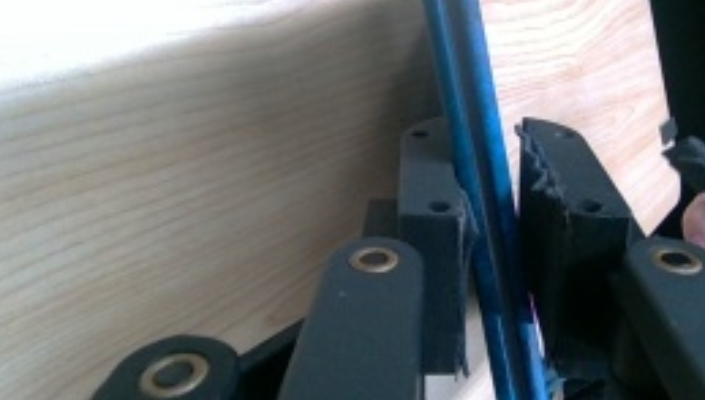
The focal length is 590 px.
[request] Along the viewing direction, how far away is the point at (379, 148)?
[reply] 11.8 inches.
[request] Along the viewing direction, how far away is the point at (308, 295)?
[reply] 10.5 inches.
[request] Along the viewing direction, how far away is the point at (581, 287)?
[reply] 3.1 inches.
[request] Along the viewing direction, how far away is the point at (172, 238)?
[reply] 8.9 inches.
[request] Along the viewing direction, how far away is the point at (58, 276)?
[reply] 7.9 inches.
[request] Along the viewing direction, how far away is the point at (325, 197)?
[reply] 10.8 inches.
